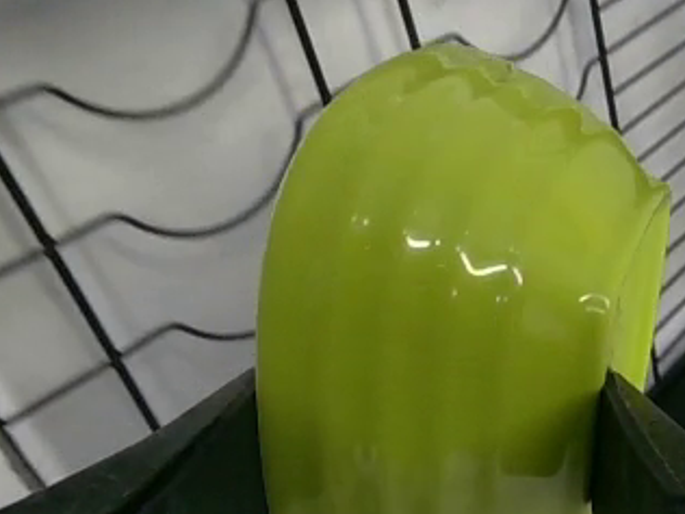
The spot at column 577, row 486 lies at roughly 135 mm from the camera.
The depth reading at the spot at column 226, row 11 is 255 mm.
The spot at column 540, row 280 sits 125 mm from the camera.
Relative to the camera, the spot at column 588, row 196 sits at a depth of 137 mm.
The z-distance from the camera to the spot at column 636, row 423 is 108 mm.
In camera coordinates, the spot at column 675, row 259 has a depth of 419 mm.
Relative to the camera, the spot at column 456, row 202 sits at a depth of 128 mm.
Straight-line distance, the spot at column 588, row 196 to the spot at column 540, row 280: 21 mm.
